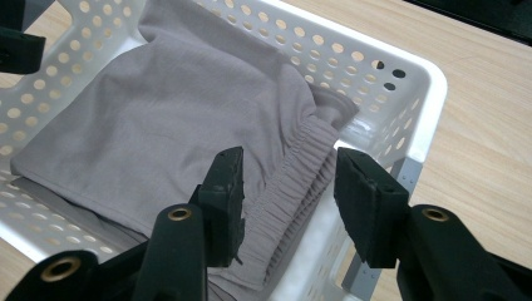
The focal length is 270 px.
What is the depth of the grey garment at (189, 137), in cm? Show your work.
Actual size: about 17.6 cm
Edge pixels: (137, 230), (247, 35)
Apparent size = sqrt((247 - 137)^2 + (230 - 35)^2) = 224 px
Distance = focal length * actual size / apparent size = 270 * 17.6 / 224 = 21.2 cm
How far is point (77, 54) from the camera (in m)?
0.249
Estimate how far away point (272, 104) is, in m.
0.226
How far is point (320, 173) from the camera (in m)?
0.206
